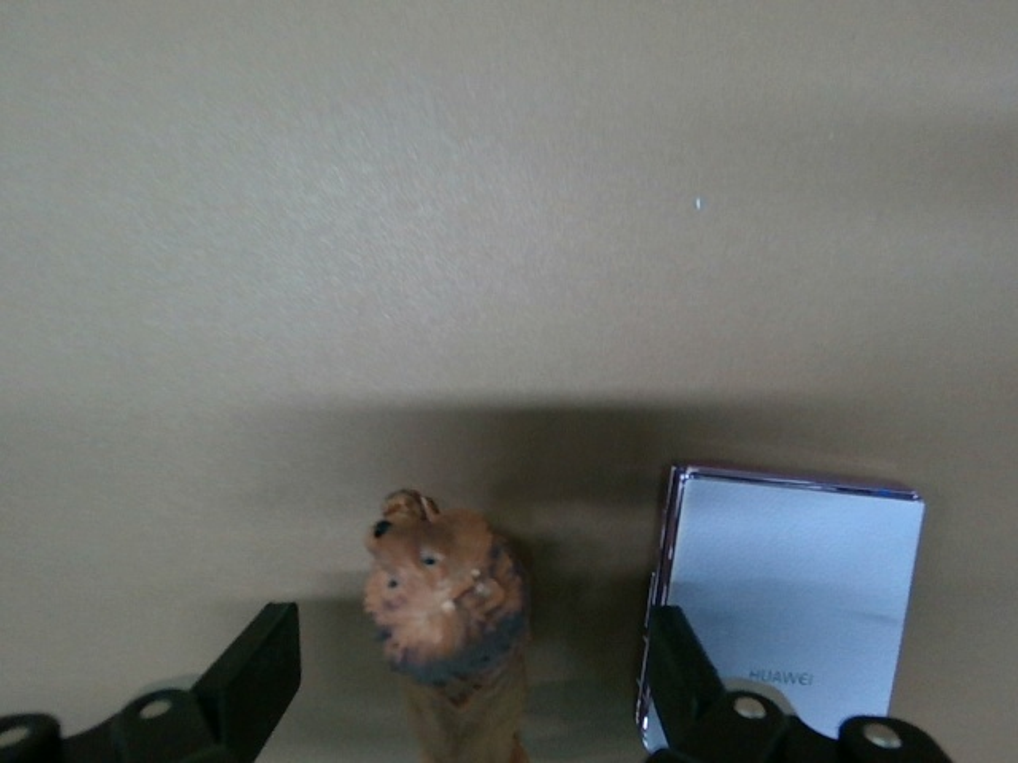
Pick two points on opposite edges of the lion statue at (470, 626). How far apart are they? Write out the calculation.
Actual span ≈ 3.3 cm
Opposite edges: (376, 626), (528, 626)
Span in pixels = 528 - 376 = 152 px
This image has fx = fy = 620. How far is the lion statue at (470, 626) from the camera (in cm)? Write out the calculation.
Depth = focal length × actual span / span in pixels = 620 × 3.3 / 152 = 13.5 cm
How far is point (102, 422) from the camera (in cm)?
17.8
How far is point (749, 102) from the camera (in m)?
0.180
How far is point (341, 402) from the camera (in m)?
0.182
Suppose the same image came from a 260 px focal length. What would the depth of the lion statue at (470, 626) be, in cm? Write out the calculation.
Depth = focal length × actual span / span in pixels = 260 × 3.3 / 152 = 5.6 cm
